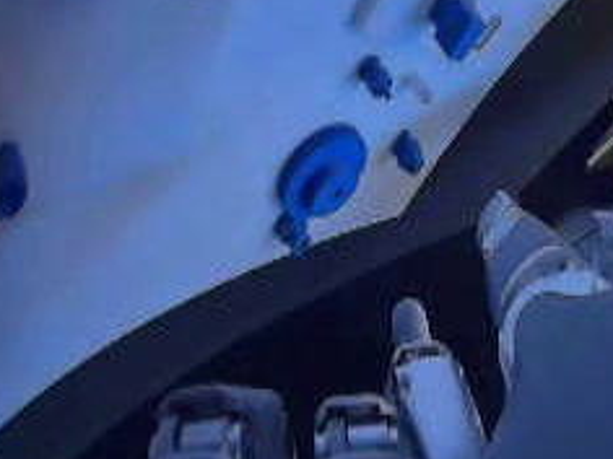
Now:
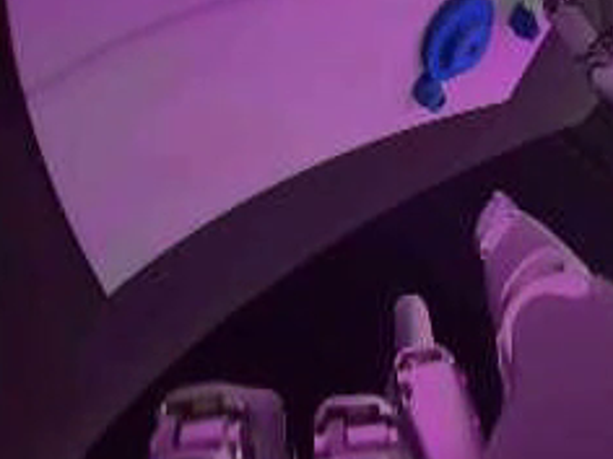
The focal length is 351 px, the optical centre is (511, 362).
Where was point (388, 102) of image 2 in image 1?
[247, 243]
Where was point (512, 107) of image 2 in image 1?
[410, 215]
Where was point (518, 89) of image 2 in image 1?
[413, 200]
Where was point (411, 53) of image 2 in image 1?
[267, 195]
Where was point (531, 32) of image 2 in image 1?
[416, 159]
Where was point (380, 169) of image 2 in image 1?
[252, 294]
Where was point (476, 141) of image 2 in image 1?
[368, 250]
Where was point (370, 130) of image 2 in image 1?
[230, 269]
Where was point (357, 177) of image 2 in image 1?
[225, 305]
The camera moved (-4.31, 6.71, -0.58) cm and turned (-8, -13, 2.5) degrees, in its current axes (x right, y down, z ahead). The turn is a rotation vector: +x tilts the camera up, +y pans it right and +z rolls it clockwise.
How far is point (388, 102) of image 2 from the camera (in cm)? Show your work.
In image 1: (247, 243)
Lens distortion: too large to triangulate
Estimated depth ≈ 22.1 cm
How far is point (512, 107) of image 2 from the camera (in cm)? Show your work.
In image 1: (410, 215)
Lens distortion: too large to triangulate
Estimated depth ≈ 41.7 cm
